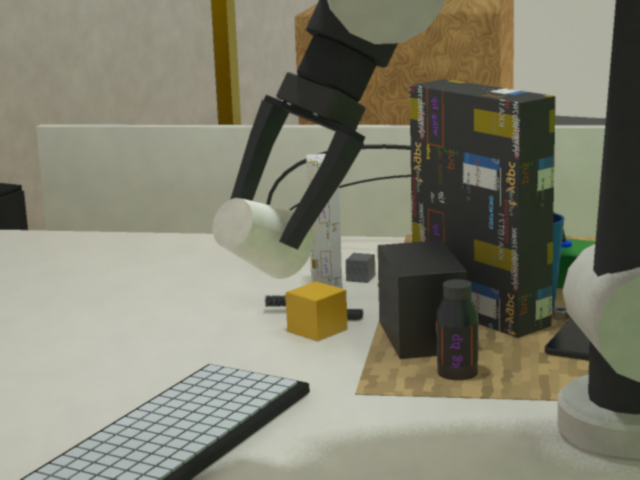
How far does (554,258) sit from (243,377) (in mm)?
433

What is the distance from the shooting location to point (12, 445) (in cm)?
124.6

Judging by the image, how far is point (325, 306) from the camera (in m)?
1.487

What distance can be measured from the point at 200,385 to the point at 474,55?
2117mm

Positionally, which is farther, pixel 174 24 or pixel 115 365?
pixel 174 24

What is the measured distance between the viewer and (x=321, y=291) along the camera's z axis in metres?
1.505

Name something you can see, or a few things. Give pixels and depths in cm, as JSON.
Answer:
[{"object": "block", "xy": [360, 267], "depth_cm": 168.8}, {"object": "cup", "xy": [260, 237], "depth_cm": 110.4}]

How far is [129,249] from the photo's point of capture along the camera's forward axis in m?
1.884

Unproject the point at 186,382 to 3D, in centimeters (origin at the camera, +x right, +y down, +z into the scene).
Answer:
(-14.2, 15.2, 134.0)

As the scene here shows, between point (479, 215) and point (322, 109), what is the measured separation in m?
0.433

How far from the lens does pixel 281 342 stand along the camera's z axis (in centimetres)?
149.1

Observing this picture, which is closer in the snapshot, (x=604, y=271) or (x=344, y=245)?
(x=604, y=271)

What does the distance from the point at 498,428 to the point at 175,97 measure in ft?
13.097

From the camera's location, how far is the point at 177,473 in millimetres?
1144

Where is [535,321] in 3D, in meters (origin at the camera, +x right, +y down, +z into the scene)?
(0.254, 0.096, 1.485)

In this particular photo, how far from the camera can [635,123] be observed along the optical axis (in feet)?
3.636

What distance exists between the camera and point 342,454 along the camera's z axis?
3.939 ft

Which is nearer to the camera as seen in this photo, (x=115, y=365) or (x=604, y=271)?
(x=604, y=271)
